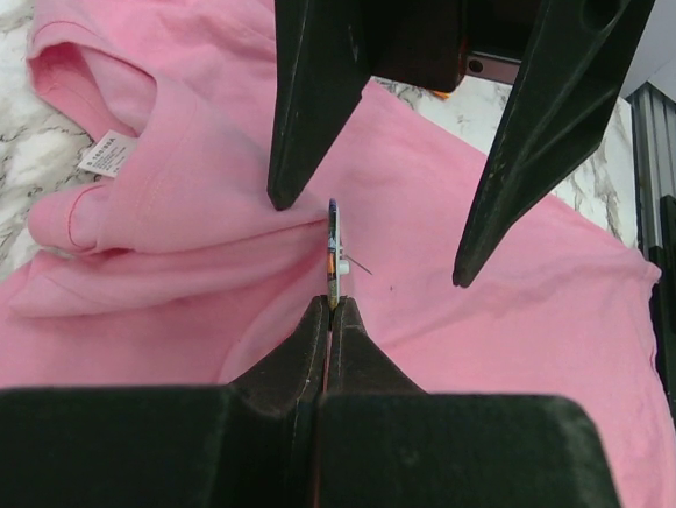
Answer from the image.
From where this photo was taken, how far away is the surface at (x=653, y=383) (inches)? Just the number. 16.2
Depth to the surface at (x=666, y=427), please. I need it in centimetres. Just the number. 38.6
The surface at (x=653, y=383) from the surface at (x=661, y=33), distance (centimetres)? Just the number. 49.1
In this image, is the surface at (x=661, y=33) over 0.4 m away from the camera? yep
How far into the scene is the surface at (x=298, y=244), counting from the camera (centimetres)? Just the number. 22.0
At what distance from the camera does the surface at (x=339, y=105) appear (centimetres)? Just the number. 18.1
